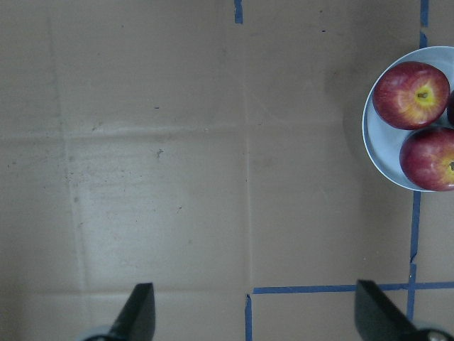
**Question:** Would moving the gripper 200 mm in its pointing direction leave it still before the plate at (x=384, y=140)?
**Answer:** yes

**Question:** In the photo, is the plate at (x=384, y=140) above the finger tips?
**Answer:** yes

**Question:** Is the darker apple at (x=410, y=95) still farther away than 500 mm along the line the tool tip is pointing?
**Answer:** no

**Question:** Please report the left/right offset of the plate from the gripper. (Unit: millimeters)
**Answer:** right 189 mm

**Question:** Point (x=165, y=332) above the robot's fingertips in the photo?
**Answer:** no

